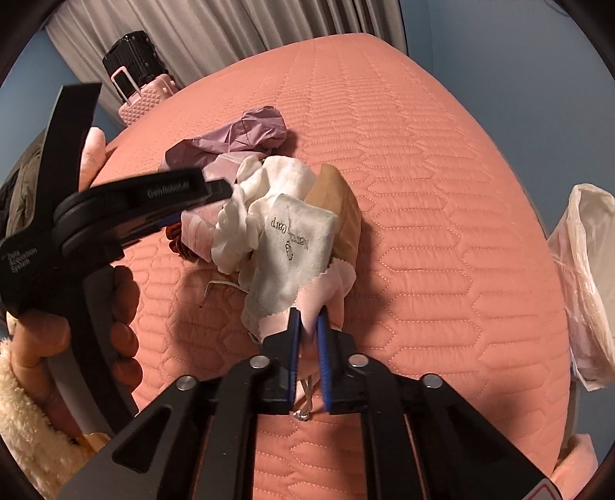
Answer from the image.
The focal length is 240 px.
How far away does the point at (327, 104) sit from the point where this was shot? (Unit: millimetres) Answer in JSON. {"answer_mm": 310}
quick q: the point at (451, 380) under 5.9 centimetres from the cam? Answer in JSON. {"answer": false}
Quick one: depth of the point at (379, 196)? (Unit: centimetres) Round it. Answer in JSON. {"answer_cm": 20}
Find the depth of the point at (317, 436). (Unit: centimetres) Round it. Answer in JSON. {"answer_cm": 12}
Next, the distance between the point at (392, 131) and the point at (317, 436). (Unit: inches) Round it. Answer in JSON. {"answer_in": 12}
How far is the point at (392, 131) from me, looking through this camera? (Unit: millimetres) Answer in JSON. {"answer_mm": 240}
